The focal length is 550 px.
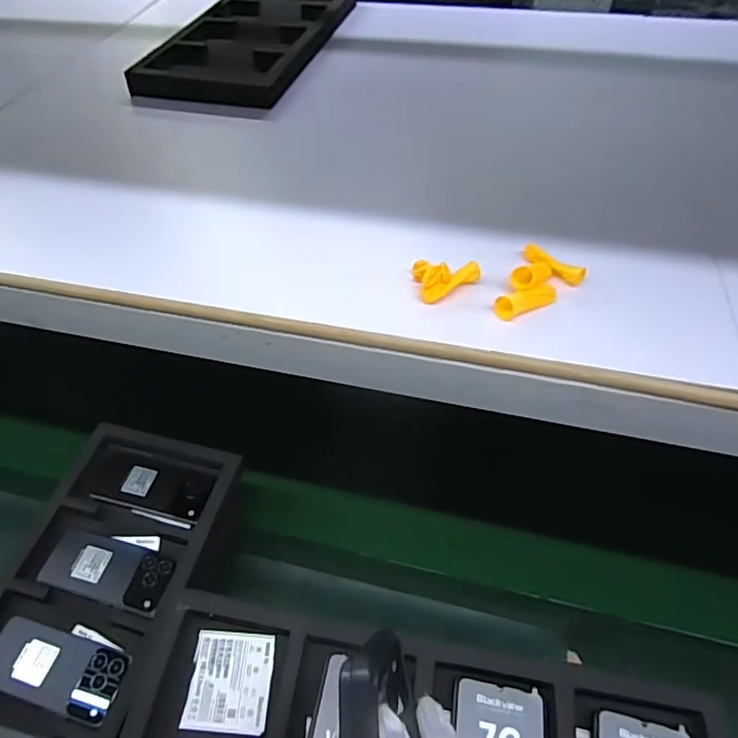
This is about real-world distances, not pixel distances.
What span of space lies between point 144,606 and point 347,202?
2.199 feet

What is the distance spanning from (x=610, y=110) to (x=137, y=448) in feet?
2.877

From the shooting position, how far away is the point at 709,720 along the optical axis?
17.82 inches

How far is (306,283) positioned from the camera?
36.75 inches

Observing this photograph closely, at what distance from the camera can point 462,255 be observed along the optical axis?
967 millimetres

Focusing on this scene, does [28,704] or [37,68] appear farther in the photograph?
[37,68]

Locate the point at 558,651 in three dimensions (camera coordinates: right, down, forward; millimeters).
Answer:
(236, 365, 687)

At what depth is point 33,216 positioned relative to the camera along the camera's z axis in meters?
0.696

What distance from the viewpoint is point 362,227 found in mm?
935

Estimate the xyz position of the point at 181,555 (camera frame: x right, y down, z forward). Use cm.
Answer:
(-23.2, 23.0, 62.4)

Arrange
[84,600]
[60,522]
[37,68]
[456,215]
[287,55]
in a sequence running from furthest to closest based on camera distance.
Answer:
[37,68], [456,215], [287,55], [60,522], [84,600]

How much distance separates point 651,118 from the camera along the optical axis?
935 mm

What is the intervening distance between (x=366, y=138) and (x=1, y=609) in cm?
81.9

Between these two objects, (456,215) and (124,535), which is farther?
(456,215)

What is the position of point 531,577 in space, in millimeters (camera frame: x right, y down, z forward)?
(301, 404, 1038)

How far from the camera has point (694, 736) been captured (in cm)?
45.0

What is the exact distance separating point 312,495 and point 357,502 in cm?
8.3

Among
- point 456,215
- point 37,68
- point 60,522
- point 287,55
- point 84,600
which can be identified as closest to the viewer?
point 84,600

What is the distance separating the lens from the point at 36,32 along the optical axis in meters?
1.097

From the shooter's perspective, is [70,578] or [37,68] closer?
[70,578]

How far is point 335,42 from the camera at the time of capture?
3.323ft

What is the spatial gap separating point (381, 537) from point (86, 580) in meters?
0.515

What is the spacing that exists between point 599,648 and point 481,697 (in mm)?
315
